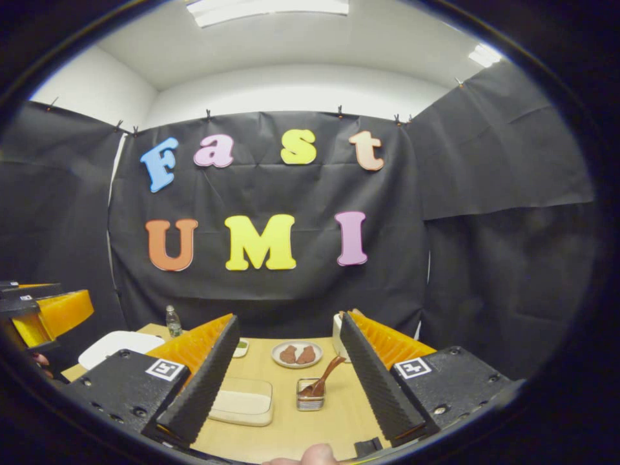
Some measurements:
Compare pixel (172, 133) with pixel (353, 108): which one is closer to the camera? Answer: Pixel (172, 133)
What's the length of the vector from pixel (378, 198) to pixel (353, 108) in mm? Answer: 863 millimeters
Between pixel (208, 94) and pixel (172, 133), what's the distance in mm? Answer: 554 millimeters
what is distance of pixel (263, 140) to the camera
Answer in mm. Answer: 1104 millimeters
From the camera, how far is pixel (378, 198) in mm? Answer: 1138 millimeters
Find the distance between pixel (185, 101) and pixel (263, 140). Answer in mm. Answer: 868 millimeters
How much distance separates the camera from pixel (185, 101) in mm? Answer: 1087 millimeters
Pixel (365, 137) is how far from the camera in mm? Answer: 1230 millimeters
